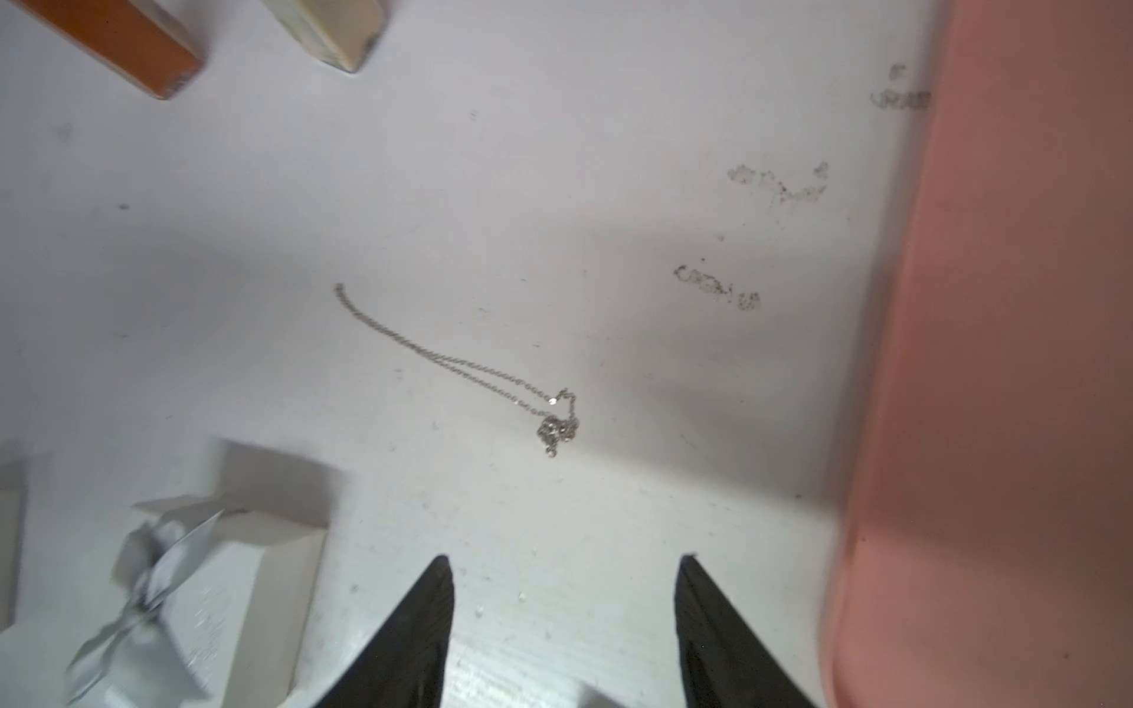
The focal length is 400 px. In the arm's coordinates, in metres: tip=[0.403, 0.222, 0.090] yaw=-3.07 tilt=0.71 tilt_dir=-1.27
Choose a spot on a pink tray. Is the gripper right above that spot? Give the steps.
Pink tray: at (1012, 369)
Going straight down, the gripper lands at: (600, 519)
Offset right in the picture ~ 0.156 m
Offset up in the picture ~ 0.056 m
Picture right, in the arm's axes = (cos(yaw), sin(yaw)) = (cos(-3.07), sin(-3.07)) = (-0.997, -0.072)
Picture up, in the arm's axes = (-sin(yaw), cos(yaw)) = (0.072, -0.997)
Move = offset right * picture right + offset up * picture up = 0.156 * (-0.997, -0.072) + 0.056 * (0.072, -0.997) = (-0.151, -0.067) m
Target = tip + move = (0.403, 0.222) + (-0.151, -0.067) = (0.252, 0.155) m
Distance to move = sqrt((-0.151)**2 + (-0.067)**2) = 0.165 m
Lined up (within 0.02 m)? 0.165 >= 0.02, so no
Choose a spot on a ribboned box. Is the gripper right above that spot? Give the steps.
Ribboned box: at (201, 589)
Going straight down, the gripper lands at: (600, 519)
Offset right in the picture ~ -0.158 m
Offset up in the picture ~ -0.026 m
Picture right, in the arm's axes = (cos(yaw), sin(yaw)) = (cos(-3.07), sin(-3.07)) = (-0.997, -0.072)
Picture up, in the arm's axes = (-sin(yaw), cos(yaw)) = (0.072, -0.997)
Move = offset right * picture right + offset up * picture up = -0.158 * (-0.997, -0.072) + (-0.026) * (0.072, -0.997) = (0.156, 0.037) m
Target = tip + move = (0.403, 0.222) + (0.156, 0.037) = (0.559, 0.259) m
Distance to move = sqrt(0.156**2 + 0.037**2) = 0.160 m
Lined up (within 0.02 m)? 0.160 >= 0.02, so no
